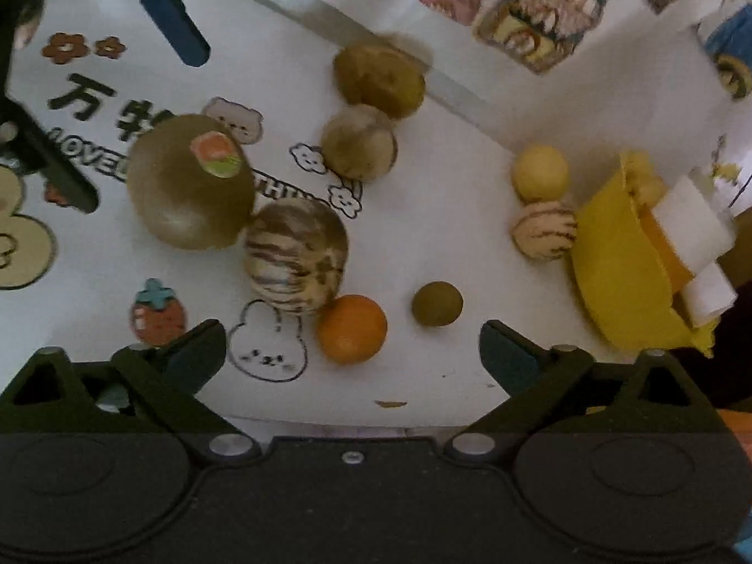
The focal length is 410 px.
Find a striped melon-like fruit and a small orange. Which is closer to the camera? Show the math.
Striped melon-like fruit: at (297, 240), depth ~ 16.9 cm
Small orange: at (353, 327), depth ~ 19.0 cm
Depths: 16.9 < 19.0
Answer: striped melon-like fruit
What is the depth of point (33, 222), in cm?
15.1
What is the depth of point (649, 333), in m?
0.280
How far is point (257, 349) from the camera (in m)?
0.186
